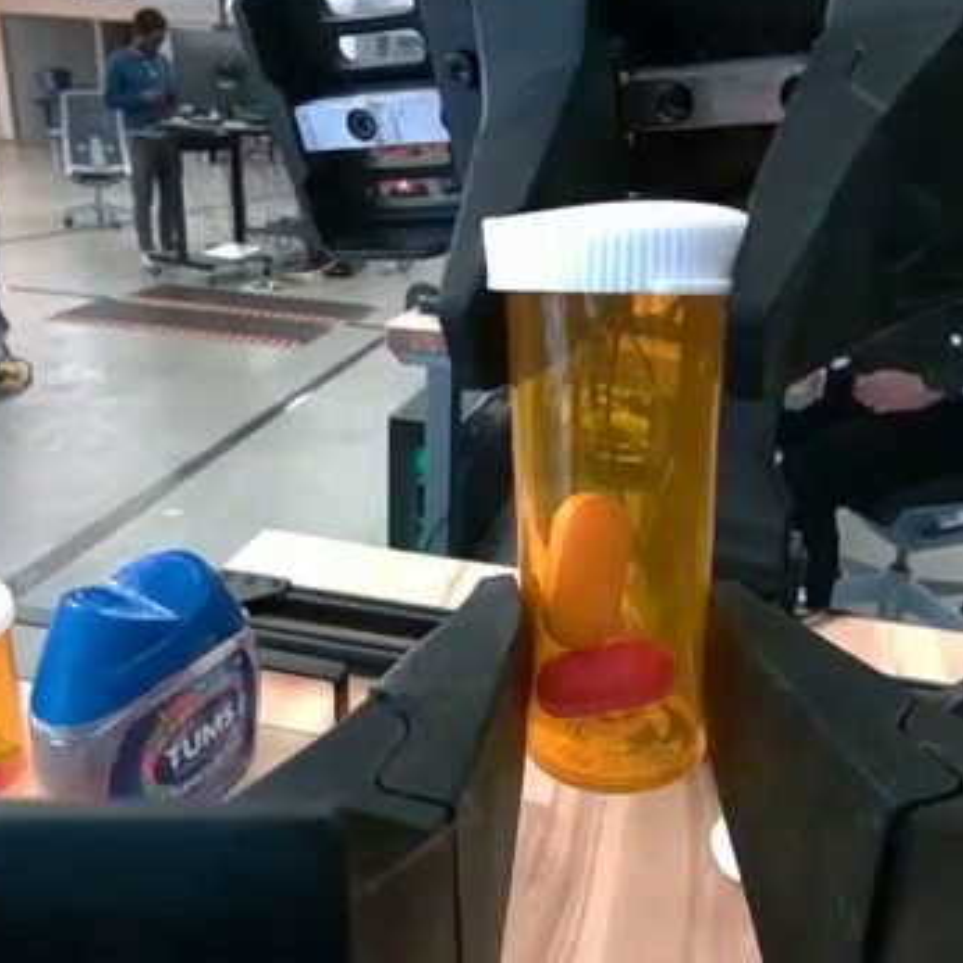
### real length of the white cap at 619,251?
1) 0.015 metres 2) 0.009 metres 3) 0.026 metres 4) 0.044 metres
3) 0.026 metres

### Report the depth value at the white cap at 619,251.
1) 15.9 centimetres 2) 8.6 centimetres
2) 8.6 centimetres

